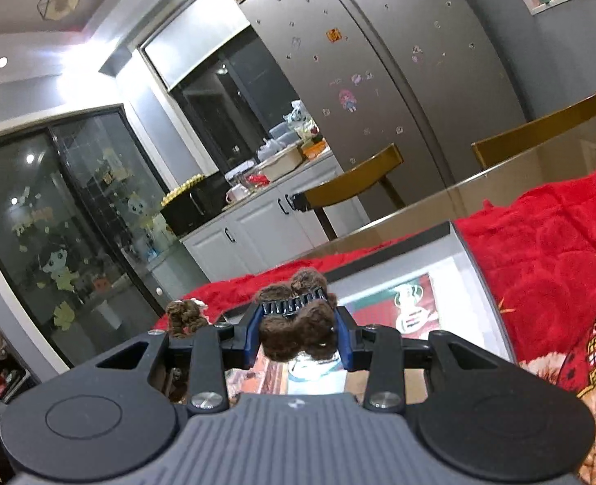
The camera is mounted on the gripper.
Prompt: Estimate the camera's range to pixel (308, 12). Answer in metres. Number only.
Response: 1.05

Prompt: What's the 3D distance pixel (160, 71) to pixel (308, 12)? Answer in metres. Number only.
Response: 1.61

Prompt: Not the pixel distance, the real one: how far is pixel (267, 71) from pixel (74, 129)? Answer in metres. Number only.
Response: 1.52

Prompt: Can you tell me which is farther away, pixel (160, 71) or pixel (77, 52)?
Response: pixel (160, 71)

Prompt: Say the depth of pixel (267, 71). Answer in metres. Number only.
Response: 1.94

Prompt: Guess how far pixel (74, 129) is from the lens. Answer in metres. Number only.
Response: 1.70

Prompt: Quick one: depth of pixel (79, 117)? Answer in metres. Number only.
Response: 1.75

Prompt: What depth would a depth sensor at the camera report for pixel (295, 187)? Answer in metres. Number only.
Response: 1.81

